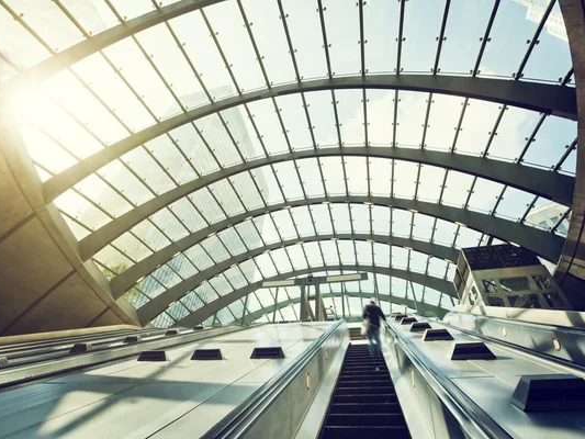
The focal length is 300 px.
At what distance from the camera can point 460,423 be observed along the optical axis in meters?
2.33

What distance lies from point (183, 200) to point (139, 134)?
697 cm

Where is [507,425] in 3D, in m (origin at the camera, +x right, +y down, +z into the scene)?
(1.78, 1.70, 2.40)

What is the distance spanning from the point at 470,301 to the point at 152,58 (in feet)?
75.6

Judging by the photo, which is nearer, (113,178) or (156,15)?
(156,15)

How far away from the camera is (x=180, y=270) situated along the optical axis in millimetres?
27411

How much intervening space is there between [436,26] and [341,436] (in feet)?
52.0

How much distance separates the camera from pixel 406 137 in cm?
1831

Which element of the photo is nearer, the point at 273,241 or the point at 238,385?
the point at 238,385

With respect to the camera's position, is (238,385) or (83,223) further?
(83,223)

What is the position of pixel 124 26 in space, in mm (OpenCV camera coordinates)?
(-7092, -8161, 12705)

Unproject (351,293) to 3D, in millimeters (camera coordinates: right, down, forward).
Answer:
(7428, 9216, 36670)

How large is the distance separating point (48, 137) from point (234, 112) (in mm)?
9562

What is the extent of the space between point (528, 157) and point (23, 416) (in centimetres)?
1990

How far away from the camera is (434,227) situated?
942 inches

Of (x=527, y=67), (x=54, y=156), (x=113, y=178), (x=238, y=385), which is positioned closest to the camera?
(x=238, y=385)

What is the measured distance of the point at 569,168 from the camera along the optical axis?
13785mm

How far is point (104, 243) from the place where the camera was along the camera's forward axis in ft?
61.8

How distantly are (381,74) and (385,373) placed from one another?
568 inches

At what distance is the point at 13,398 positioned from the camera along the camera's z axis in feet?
12.1

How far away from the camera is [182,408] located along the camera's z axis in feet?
9.99

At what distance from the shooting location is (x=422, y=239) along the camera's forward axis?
2555cm

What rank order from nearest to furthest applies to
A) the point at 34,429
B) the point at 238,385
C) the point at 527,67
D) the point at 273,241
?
the point at 34,429 < the point at 238,385 < the point at 527,67 < the point at 273,241
